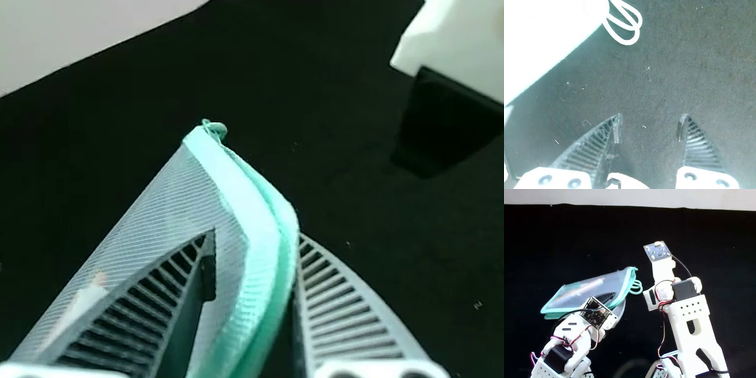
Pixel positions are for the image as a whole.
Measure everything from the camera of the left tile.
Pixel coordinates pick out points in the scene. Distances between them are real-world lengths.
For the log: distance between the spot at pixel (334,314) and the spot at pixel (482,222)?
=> approx. 22.2 cm
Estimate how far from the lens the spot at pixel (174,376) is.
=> approx. 9.8 cm
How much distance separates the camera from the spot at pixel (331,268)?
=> approx. 11.4 cm
